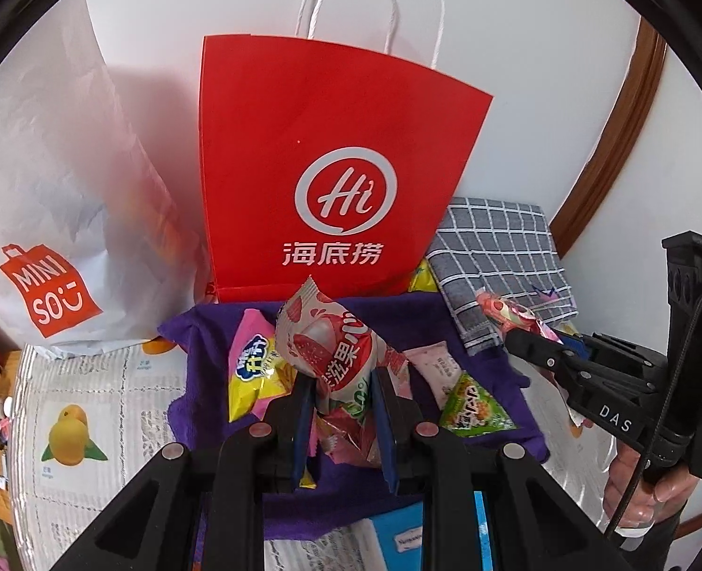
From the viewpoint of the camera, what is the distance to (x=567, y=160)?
421mm

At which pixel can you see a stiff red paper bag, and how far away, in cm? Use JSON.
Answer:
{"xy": [333, 162], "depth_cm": 20.1}

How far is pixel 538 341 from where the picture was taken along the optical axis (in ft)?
0.48

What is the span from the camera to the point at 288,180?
202mm

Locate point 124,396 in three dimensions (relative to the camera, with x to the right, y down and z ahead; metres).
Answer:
(-0.218, 0.104, 0.199)

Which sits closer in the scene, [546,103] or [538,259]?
[546,103]

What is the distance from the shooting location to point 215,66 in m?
0.12

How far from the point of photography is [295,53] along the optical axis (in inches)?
5.25

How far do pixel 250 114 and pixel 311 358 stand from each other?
15.4cm

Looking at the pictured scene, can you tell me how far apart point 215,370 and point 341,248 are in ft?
0.54

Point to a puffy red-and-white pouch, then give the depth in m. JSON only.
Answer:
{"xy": [328, 346], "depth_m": 0.112}

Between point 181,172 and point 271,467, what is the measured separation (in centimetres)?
30.4

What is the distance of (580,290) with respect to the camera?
53.6 cm

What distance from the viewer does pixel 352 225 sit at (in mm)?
252

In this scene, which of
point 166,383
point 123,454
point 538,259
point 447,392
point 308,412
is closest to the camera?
point 308,412

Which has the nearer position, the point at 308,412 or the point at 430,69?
the point at 308,412

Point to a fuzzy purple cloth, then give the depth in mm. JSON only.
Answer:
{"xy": [206, 341], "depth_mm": 241}

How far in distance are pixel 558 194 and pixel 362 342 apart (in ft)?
2.07

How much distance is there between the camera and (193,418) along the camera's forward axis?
18.4 cm

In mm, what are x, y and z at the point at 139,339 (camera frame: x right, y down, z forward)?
(-217, 52, 235)
